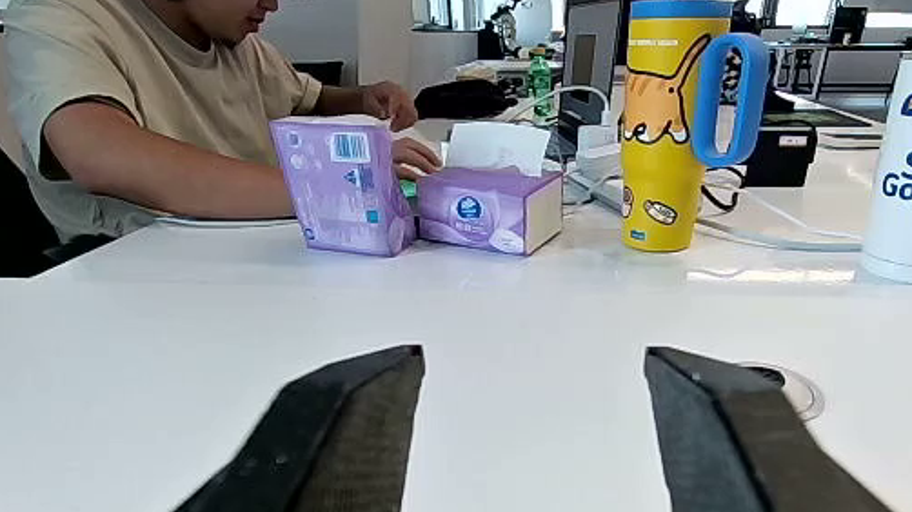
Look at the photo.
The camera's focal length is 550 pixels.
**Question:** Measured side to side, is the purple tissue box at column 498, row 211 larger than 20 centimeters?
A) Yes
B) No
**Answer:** B

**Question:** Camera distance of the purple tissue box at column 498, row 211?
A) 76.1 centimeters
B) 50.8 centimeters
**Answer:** B

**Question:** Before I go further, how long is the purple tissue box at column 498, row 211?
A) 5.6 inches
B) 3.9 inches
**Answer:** A

